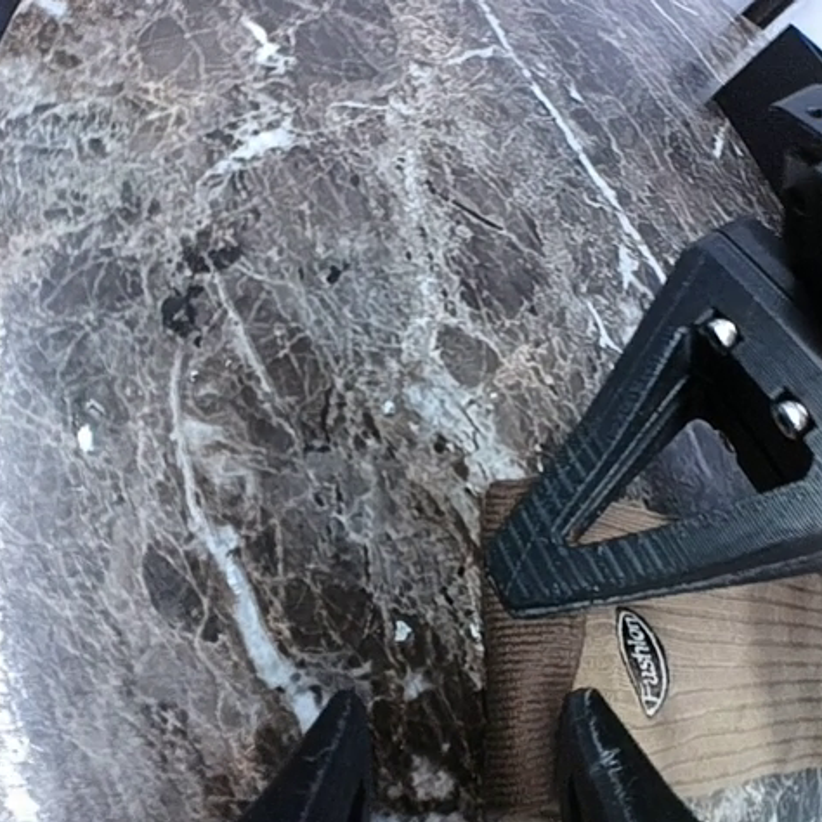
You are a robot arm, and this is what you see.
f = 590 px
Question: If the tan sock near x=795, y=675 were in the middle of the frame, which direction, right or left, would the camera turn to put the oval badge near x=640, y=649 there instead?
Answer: Left

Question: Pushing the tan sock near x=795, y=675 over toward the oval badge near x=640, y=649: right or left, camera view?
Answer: Left

